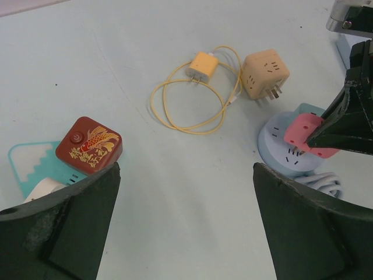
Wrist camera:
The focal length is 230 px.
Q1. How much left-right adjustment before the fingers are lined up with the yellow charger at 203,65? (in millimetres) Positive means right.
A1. 29

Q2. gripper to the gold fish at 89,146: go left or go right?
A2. left

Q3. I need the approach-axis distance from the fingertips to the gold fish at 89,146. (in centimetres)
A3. 7.6

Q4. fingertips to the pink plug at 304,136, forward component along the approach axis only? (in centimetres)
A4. 10.9

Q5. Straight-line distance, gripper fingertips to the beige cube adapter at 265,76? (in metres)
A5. 0.267

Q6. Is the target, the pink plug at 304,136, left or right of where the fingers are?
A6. right

